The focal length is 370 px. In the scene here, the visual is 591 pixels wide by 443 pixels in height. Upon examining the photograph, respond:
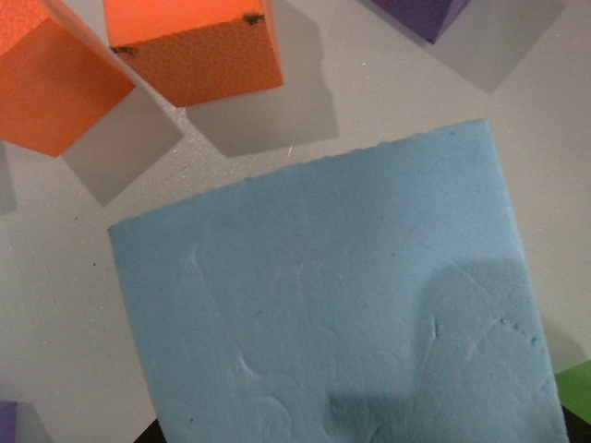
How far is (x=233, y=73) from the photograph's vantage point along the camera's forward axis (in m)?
0.17

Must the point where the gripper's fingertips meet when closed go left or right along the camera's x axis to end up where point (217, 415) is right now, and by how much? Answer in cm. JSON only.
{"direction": "left", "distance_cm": 2.2}

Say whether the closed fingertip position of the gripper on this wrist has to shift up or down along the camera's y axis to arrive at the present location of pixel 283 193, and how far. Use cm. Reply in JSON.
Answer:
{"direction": "up", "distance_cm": 2.7}

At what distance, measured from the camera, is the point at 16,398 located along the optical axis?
0.19 m

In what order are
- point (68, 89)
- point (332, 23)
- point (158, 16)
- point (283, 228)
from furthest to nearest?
point (332, 23) → point (68, 89) → point (158, 16) → point (283, 228)

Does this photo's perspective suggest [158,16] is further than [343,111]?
No

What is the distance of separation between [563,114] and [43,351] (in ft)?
0.95

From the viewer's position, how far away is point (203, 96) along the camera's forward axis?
0.18 meters

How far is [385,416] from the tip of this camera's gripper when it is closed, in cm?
4.6

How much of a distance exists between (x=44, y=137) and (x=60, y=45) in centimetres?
5.2

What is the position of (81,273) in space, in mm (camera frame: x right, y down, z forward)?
(-115, 25, 196)

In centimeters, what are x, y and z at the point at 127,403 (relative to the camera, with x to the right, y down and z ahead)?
(-8.6, 9.1, 18.8)

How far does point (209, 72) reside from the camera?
0.16 meters

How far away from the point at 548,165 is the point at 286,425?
7.07 inches

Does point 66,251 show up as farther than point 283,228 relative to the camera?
Yes

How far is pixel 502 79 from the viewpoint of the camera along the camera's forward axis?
179 millimetres

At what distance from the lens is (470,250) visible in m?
0.06

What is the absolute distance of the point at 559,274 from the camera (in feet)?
0.56

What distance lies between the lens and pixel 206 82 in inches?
6.66

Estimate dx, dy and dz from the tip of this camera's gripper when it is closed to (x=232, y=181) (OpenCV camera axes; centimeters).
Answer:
(-4.1, -4.5, 8.8)

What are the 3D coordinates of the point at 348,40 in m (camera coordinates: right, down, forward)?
(0.027, -0.096, 0.188)

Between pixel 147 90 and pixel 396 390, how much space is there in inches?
7.79

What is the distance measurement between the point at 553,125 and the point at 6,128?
251 millimetres

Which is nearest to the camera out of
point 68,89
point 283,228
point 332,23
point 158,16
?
point 283,228

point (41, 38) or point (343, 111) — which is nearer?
point (41, 38)

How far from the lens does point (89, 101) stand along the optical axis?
0.594 ft

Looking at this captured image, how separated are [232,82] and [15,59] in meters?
0.08
